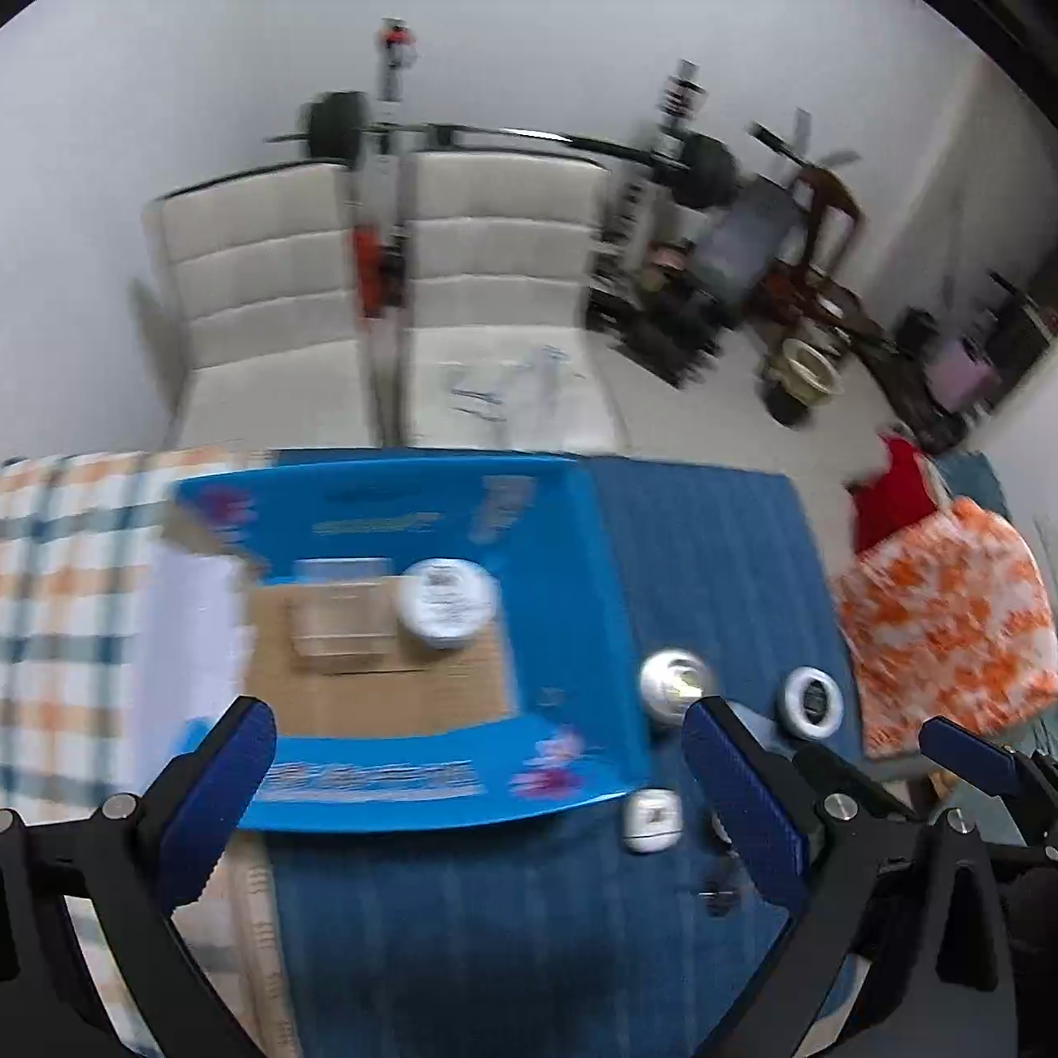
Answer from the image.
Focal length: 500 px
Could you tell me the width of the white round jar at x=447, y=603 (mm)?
81 mm
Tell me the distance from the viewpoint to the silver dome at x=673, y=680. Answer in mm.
381 mm
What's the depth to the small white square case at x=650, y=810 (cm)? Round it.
36 cm
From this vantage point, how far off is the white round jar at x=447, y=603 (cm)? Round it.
40 cm
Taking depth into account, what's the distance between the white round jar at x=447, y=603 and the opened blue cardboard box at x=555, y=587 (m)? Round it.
0.09 m
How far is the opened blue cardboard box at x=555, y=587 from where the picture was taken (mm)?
380 mm
